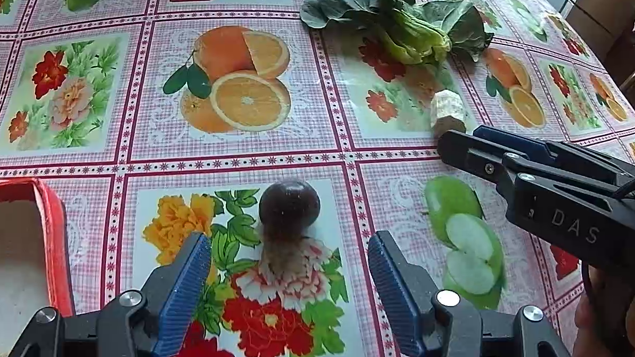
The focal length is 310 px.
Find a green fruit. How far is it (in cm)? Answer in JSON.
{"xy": [448, 197], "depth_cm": 16.4}
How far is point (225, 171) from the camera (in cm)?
15.7
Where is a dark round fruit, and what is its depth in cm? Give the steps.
Position in the image: (288, 204)
Endpoints: (258, 208), (320, 208)
Size in pixels = 320 - 258 = 62 px
Physical size ≈ 2.6 cm
Distance = focal length · physical size / size in pixels = 310 · 2.6 / 62 = 13.0 cm
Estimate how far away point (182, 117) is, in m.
0.17
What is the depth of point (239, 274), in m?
0.13
